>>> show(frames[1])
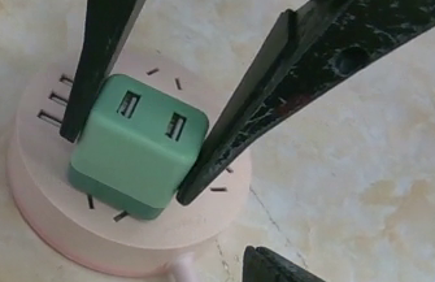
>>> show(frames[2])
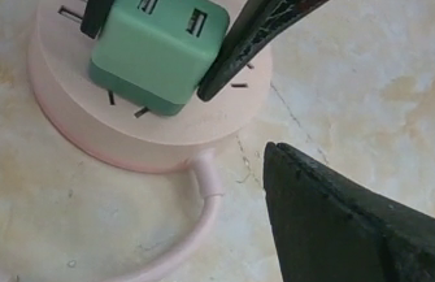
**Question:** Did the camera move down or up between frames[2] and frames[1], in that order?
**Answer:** up

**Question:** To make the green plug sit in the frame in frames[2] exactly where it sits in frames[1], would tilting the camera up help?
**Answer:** yes

